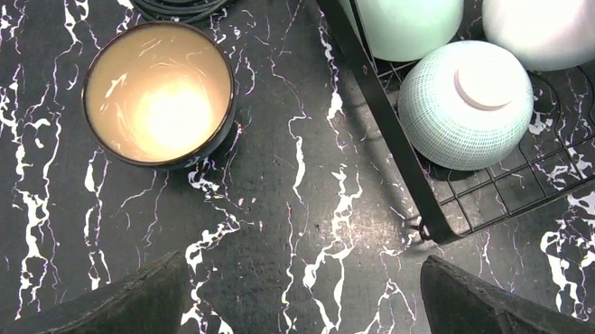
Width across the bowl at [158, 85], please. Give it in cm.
Roughly 12.3cm.
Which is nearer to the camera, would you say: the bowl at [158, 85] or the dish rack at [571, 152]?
The bowl.
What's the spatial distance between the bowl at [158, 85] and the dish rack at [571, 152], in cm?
Roughly 37.1cm.
